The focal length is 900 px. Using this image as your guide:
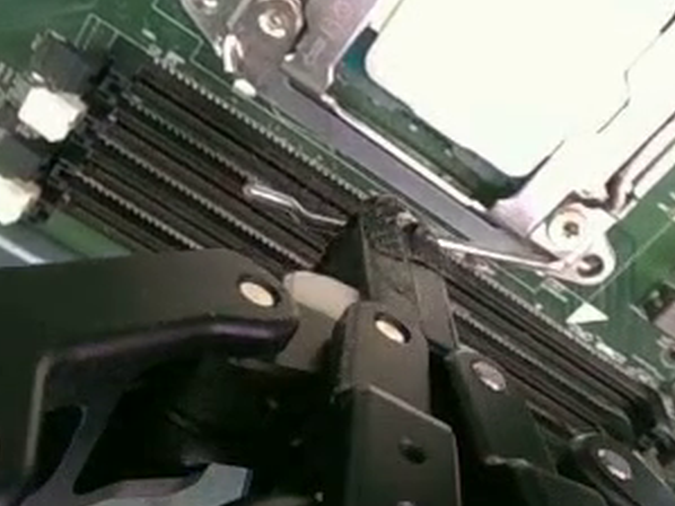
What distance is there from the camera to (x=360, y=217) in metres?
0.150

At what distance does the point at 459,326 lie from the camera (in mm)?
195

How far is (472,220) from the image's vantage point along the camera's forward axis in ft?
0.601

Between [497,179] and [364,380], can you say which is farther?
[497,179]

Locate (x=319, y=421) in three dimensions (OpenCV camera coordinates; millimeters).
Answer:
(-2, 19, 103)

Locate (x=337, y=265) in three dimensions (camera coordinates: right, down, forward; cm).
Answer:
(0.0, 0.2, 15.1)

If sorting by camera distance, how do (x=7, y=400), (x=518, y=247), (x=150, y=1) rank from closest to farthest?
(x=7, y=400)
(x=150, y=1)
(x=518, y=247)

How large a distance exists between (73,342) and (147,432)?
2.3 cm

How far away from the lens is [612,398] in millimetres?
202

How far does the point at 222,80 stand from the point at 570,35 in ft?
0.209

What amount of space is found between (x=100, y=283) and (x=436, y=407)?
4.8 cm

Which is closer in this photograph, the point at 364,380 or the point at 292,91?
the point at 364,380

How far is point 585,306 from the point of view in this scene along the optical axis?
0.634 ft

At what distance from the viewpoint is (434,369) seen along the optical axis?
0.410 ft

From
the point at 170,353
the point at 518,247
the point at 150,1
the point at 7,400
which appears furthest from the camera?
the point at 518,247

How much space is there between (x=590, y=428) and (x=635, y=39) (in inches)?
3.58

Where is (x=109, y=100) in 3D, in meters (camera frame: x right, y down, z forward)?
(-0.040, -0.027, 0.160)

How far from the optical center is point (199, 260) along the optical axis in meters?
0.112

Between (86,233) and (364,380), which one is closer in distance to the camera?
(364,380)

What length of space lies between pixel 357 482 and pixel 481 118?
0.098 m

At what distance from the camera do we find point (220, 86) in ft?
0.567

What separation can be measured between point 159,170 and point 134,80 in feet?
0.064

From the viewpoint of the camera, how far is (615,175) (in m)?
0.173
